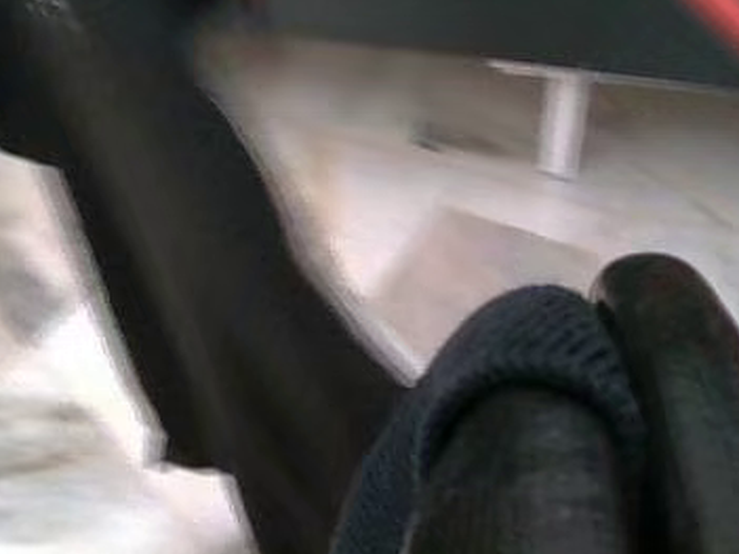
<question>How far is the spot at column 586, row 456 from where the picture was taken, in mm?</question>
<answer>58mm, roughly.</answer>
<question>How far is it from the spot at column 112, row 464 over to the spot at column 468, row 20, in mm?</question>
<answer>Close to 582mm.</answer>
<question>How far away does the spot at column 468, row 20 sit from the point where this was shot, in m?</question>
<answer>0.909m or so.</answer>
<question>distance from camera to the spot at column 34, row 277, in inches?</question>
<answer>Depth: 42.2in.</answer>
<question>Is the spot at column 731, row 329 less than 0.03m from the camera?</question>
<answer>No.</answer>
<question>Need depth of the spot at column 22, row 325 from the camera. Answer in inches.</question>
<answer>Depth: 40.2in.</answer>
